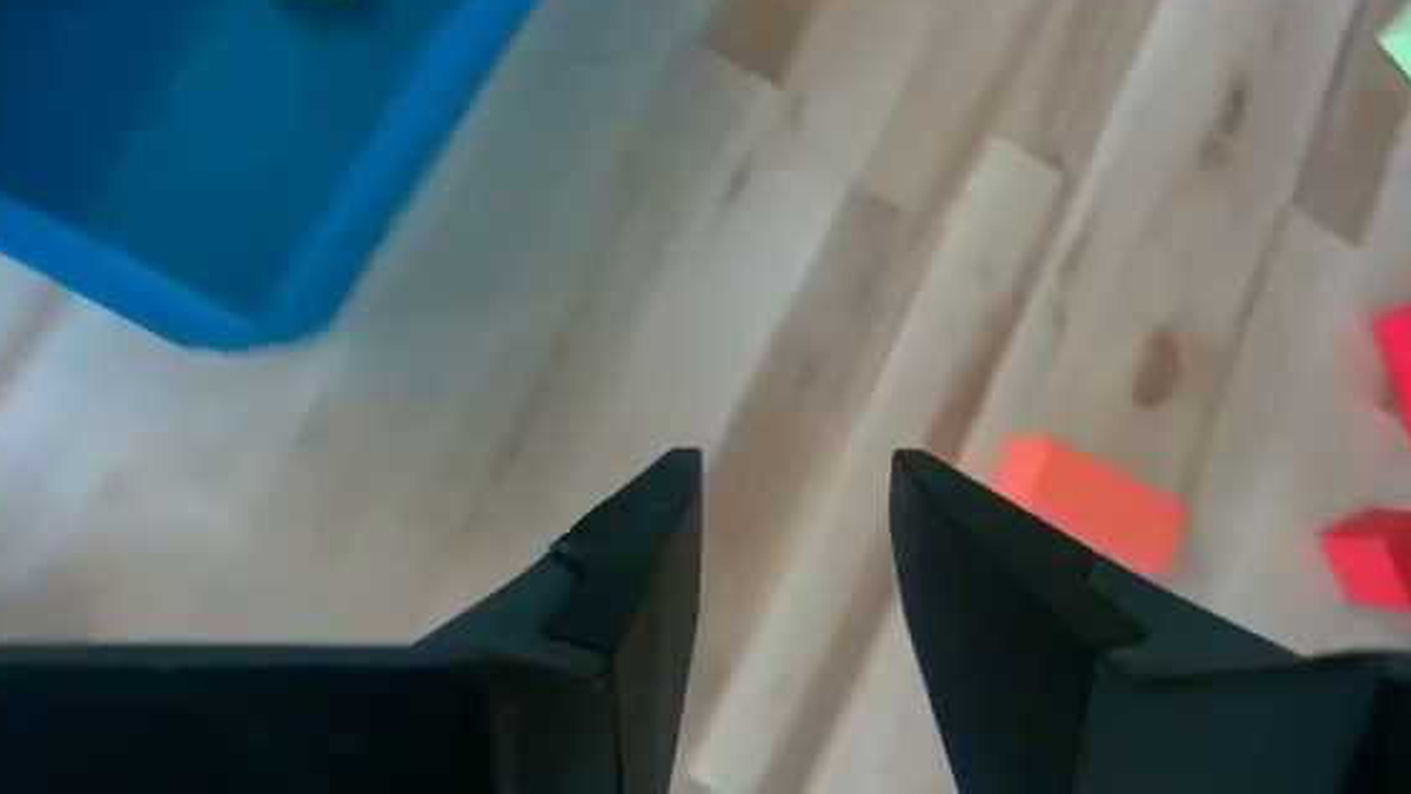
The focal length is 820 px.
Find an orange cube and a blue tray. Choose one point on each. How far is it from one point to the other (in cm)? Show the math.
Orange cube: at (1123, 518), depth ≈ 30.0 cm
Blue tray: at (192, 124), depth ≈ 29.1 cm
Offset across the image ≈ 36.9 cm
Depth offset = 30.0 − 29.1 = 0.9 cm
Total distance = √(offset across the image² + depth offset²) = √(36.9² + 0.9²) = 36.9 cm
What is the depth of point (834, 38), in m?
0.338
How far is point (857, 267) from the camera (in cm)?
32.7
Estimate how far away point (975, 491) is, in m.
0.091
